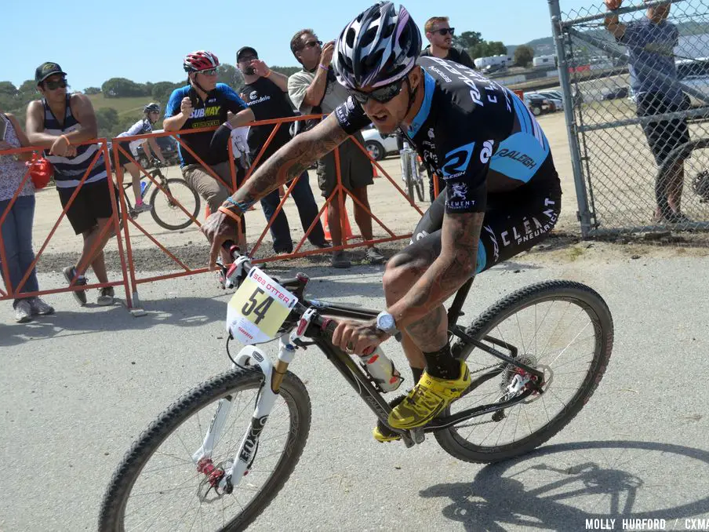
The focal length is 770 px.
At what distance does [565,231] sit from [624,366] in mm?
3540

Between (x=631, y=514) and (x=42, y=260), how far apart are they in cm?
862

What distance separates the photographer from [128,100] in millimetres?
67354

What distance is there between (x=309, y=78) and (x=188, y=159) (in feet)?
4.85

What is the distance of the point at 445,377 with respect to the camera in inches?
131

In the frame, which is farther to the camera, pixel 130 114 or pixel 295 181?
pixel 130 114

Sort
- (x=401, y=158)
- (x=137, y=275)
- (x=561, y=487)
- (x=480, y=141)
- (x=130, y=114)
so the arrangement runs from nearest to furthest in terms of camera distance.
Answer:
(x=480, y=141) → (x=561, y=487) → (x=137, y=275) → (x=401, y=158) → (x=130, y=114)

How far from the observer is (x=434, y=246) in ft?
10.5

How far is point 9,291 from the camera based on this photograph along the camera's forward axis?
727 centimetres

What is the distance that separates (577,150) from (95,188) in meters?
4.62

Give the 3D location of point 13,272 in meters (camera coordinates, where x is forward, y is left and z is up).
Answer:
(7.33, 3.21, -0.06)

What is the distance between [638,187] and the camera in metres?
8.65

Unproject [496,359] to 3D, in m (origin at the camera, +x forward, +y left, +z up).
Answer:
(3.66, -0.68, -0.45)

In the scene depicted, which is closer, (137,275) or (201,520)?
(201,520)

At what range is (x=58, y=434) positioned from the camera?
4.69m

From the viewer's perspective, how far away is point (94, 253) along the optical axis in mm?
7396

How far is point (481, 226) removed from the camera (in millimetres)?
2893

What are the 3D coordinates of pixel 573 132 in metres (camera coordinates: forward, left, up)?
(7.36, -2.11, 1.29)

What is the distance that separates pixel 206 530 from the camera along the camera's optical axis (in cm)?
326

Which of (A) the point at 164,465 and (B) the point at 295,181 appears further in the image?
(B) the point at 295,181

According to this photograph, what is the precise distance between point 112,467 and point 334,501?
1356mm

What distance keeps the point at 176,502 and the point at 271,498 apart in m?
0.42

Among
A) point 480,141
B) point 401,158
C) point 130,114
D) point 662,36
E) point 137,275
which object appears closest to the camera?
point 480,141
